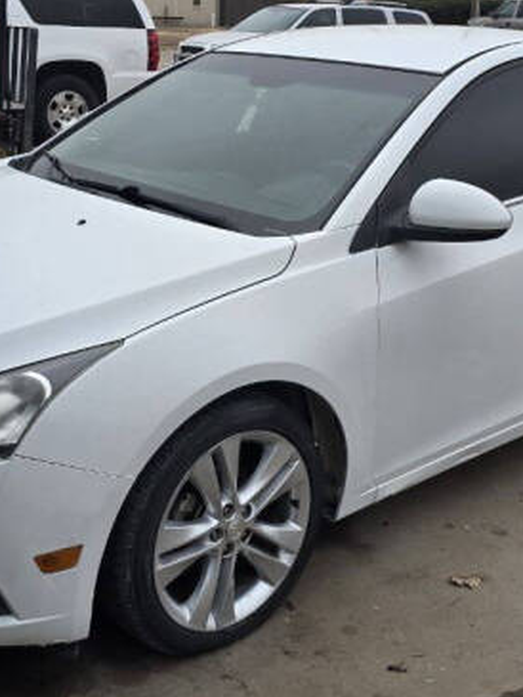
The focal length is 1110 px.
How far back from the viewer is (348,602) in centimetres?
327

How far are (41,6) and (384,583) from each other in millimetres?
9397

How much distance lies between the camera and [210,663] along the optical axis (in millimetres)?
2966

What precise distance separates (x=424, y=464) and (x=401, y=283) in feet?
2.01

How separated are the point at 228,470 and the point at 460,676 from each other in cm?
81

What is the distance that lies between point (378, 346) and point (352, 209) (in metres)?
0.40

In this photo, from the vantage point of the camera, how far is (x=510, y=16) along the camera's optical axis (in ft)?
105

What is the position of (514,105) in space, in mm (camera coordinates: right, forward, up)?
(858, 3715, 823)

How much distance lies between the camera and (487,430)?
3664mm

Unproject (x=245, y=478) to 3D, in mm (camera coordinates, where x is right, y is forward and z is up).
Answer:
(-44, 2980, -340)

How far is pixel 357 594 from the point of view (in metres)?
3.32

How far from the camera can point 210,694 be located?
9.34ft

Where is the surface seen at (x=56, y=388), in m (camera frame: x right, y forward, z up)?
(-0.47, 2.53, -0.09)

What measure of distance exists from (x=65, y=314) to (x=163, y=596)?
0.75 meters

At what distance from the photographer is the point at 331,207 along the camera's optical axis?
3162 mm

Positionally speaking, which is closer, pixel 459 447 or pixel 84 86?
pixel 459 447

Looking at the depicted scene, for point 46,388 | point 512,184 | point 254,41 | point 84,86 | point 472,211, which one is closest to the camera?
point 46,388

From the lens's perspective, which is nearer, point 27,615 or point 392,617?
point 27,615

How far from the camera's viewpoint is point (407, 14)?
2007cm

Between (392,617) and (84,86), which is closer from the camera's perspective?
(392,617)

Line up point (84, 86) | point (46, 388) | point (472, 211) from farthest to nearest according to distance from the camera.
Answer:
point (84, 86)
point (472, 211)
point (46, 388)

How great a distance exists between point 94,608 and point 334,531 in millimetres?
1031

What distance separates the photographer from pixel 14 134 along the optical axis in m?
9.77
